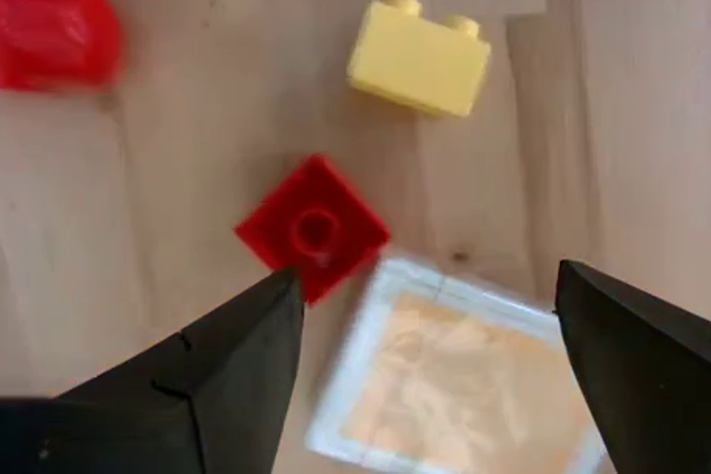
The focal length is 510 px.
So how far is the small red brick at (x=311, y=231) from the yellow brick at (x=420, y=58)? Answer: 5.5 cm
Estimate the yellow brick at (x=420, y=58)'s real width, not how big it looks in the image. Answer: 2.2 cm
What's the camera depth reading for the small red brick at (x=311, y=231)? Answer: 14.3 cm
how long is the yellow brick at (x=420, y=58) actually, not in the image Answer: 3.3 cm
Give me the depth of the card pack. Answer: 15.5 cm
